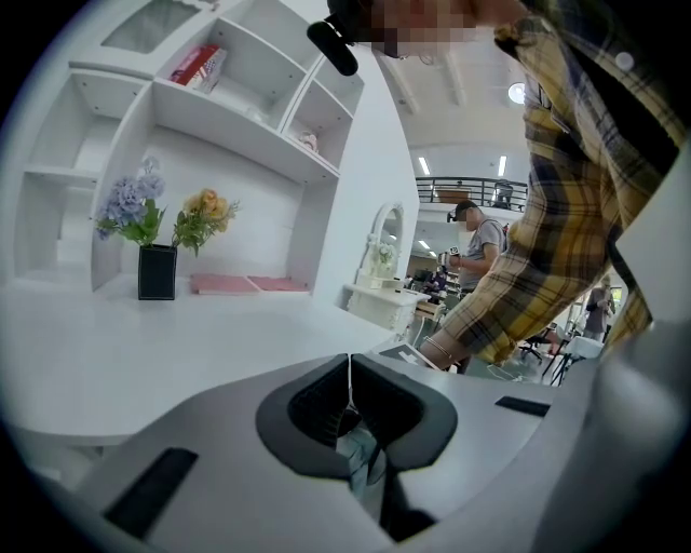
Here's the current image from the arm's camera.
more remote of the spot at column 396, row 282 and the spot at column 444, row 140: spot at column 444, row 140
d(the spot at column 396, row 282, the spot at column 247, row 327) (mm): 1397
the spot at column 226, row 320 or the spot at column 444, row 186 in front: spot at column 226, row 320
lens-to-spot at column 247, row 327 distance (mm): 297
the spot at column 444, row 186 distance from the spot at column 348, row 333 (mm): 4487
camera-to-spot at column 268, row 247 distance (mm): 674
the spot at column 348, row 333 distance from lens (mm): 405
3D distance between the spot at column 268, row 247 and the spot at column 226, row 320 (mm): 448
